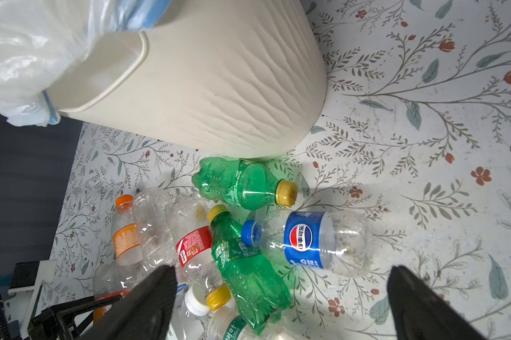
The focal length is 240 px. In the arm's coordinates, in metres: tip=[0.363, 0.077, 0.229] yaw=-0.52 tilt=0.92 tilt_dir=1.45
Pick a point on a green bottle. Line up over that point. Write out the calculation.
Green bottle: at (239, 182)
Going straight down, the gripper lands at: (355, 252)
Offset right in the image: about -0.139 m
Offset up in the image: about 0.076 m
Image right, in the arm's axes = (cos(yaw), sin(yaw)) = (cos(-0.52), sin(-0.52)) = (0.868, -0.497)
Image up, in the arm's axes = (-sin(yaw), cos(yaw)) = (0.497, 0.868)
Move = offset right * image right + offset up * image up = -0.139 * (0.868, -0.497) + 0.076 * (0.497, 0.868) = (-0.083, 0.135) m
New position = tip + move = (0.363, 0.077) + (-0.083, 0.135) = (0.280, 0.212) m
Length of the move = sqrt((-0.083)^2 + 0.135^2) = 0.158 m
Lined up already (within 0.02 m)? 0.158 >= 0.02, so no
